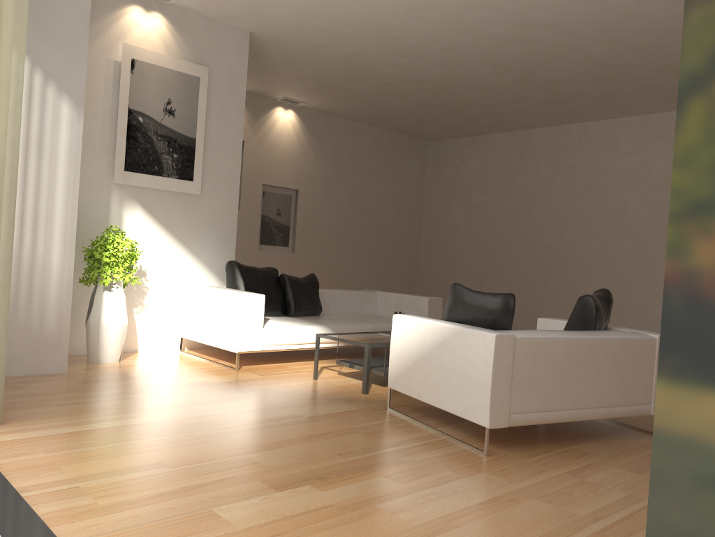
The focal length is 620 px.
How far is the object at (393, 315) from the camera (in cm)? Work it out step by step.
Opposite edges: (399, 311), (391, 335)
Physical span ≈ 23.9 cm
Span in the image = sqrt((399 - 391)^2 + (335 - 311)^2) = 25 px
Depth = focal length * physical span / span in the image = 620 * 23.9 / 25 = 592.7 cm
